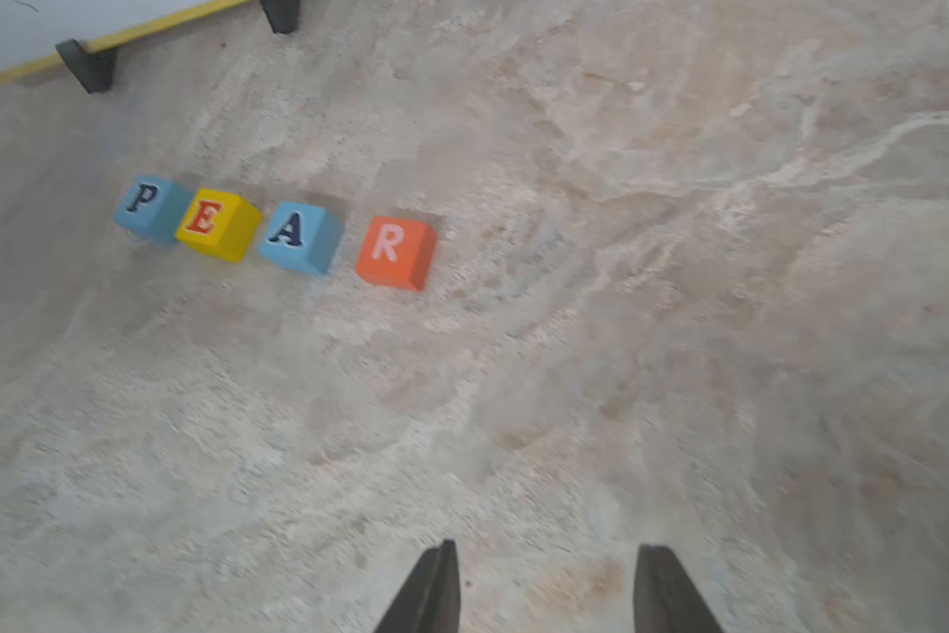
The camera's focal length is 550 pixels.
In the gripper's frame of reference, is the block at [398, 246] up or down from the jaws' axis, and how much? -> 2.7 centimeters down.
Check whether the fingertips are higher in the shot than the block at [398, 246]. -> No.
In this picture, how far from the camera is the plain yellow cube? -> 29.5 centimeters.
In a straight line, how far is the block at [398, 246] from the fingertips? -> 19.8 centimeters.
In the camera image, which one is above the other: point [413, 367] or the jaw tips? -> Point [413, 367].
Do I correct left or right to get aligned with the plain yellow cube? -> Left.
